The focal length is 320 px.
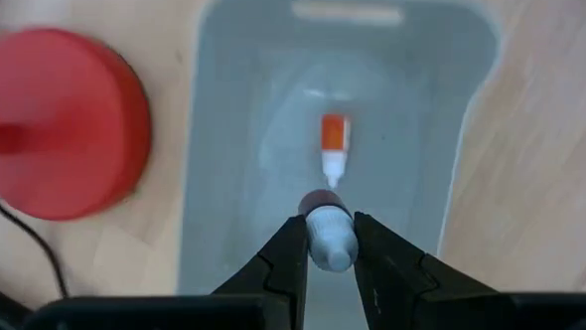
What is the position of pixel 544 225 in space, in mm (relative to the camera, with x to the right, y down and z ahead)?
(166, 40, 207)

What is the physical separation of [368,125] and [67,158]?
0.206 metres

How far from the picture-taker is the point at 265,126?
0.737 ft

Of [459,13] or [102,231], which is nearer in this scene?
[459,13]

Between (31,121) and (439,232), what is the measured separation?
0.287 meters

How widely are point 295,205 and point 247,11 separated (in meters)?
0.137

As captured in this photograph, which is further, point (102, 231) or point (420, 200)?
point (102, 231)

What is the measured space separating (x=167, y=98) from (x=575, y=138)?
27.5cm

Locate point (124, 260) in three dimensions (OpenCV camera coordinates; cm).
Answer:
(-13.3, 7.6, 25.3)

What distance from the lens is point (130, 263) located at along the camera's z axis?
0.828 ft

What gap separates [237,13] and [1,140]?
0.184 metres

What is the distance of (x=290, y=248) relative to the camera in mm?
78

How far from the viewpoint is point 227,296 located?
3.6 centimetres

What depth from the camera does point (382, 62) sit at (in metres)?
0.211

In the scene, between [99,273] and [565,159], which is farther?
[99,273]

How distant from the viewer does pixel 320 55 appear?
216mm

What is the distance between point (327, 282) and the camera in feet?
0.750

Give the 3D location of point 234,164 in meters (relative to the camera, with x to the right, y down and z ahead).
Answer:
(-0.041, 0.000, 0.228)

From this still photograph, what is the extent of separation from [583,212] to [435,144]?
0.103 meters

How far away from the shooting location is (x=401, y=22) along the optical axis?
208 millimetres

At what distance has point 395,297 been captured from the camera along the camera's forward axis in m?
0.066
